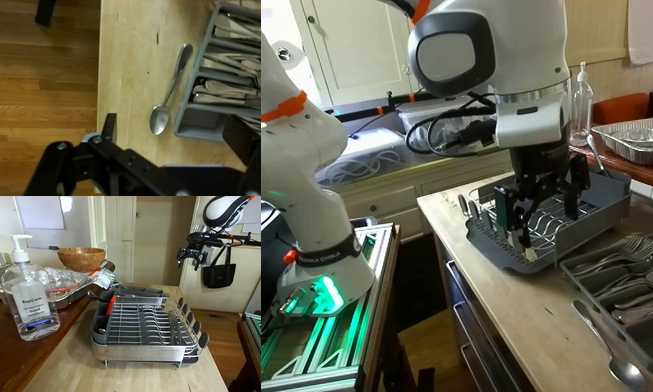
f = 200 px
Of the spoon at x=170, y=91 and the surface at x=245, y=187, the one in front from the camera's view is the surface at x=245, y=187.
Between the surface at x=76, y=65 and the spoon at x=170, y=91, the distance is 37.7 inches.
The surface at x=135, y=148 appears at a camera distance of 17.9 inches.
